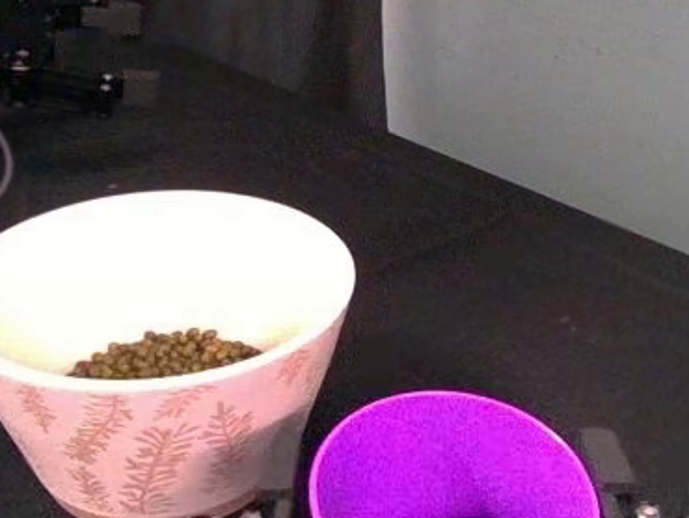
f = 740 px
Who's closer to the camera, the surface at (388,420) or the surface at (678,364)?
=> The surface at (388,420)
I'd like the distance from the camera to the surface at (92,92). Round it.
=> 38 cm
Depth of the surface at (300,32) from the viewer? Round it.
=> 95 cm
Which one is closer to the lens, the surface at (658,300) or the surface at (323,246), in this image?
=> The surface at (323,246)
